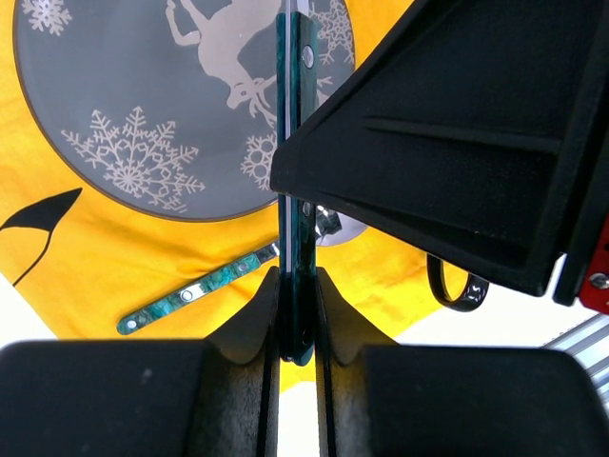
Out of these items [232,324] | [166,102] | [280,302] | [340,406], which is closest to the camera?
[340,406]

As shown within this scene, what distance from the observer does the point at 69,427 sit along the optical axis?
0.03m

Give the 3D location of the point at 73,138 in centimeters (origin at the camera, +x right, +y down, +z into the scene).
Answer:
(-15.0, -6.0, 24.0)

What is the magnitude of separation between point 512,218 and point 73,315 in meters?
0.29

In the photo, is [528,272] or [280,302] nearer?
[528,272]

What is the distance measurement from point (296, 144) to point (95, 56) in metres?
0.21

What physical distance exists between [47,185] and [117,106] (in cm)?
7.2

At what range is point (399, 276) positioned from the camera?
30.2 centimetres

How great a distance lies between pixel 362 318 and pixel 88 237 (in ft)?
0.76

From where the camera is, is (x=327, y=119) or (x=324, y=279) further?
(x=324, y=279)

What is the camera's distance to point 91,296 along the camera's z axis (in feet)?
0.88

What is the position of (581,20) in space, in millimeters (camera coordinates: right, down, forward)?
(45, -34, 60)

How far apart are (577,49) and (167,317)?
278 millimetres

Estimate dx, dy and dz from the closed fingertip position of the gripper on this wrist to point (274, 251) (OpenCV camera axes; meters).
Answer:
(-0.020, -0.002, 0.130)

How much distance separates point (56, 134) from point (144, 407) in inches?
10.34

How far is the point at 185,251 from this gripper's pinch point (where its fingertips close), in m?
0.15

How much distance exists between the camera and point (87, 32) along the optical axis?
0.24 meters

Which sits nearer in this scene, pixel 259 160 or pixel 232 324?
pixel 232 324

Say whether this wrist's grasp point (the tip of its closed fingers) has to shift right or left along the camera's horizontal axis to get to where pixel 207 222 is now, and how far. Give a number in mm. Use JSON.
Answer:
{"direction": "left", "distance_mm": 63}

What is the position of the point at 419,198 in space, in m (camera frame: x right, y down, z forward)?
(0.025, -0.007, 0.083)

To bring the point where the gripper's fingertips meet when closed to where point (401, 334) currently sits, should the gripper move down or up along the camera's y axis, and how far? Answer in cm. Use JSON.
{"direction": "down", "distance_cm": 6.9}

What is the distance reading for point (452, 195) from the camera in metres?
0.08

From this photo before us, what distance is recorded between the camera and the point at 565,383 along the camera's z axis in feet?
0.10

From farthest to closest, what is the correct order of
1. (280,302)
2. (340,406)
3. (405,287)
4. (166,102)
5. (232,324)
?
(405,287) → (166,102) → (280,302) → (232,324) → (340,406)

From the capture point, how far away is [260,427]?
0.225ft

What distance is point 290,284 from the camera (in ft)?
0.40

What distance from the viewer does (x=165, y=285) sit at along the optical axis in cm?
27.4
